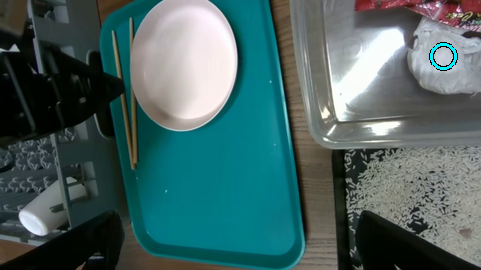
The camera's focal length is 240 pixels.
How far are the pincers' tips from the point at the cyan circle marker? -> Close to 0.230 m.
